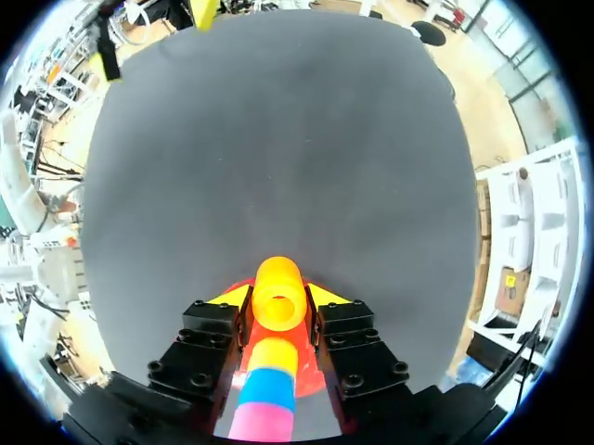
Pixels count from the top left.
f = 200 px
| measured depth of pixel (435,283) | 7.0 in |
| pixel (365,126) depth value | 7.6 in |
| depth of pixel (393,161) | 7.4 in |
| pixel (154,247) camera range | 8.1 in |
